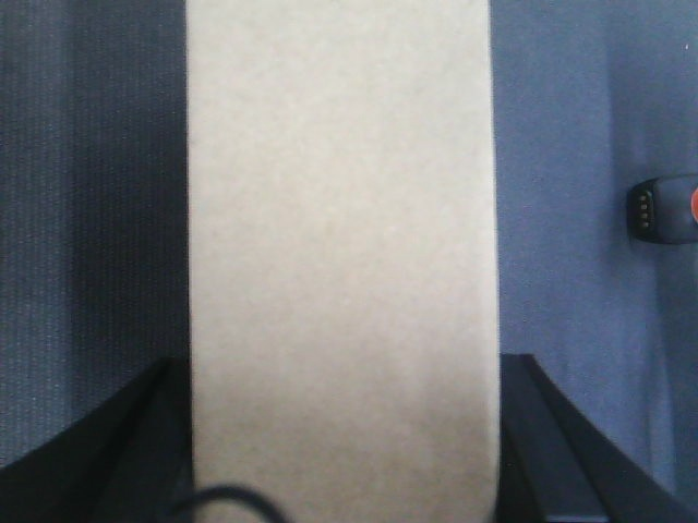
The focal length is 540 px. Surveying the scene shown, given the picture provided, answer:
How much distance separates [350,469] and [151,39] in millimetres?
221

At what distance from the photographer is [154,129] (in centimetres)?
23.9

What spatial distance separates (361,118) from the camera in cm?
8.1

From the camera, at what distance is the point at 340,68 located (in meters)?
0.08

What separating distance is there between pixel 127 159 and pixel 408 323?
191mm

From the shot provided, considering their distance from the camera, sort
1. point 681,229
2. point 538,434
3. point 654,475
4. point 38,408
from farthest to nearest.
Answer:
point 681,229 > point 654,475 > point 38,408 > point 538,434

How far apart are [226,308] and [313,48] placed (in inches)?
1.64

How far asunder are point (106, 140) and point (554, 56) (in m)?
0.29

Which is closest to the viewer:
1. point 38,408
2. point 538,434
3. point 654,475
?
point 538,434

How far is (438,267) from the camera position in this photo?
79 mm

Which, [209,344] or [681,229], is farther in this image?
[681,229]

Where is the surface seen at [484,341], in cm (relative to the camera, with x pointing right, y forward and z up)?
(2.1, 7.8, -1.4)

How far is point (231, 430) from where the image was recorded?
80mm

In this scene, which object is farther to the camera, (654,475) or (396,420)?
(654,475)

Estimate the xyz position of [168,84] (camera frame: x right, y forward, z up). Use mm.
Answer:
(-77, 243, 72)

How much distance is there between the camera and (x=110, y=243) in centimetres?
22.9

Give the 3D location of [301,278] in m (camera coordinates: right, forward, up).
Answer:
(-0.006, 0.080, -0.005)

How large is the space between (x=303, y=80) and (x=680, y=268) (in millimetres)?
443

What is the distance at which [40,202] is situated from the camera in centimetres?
21.7

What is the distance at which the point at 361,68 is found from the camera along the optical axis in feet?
0.27

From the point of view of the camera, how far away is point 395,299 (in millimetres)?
79

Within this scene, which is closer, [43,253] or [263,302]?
[263,302]
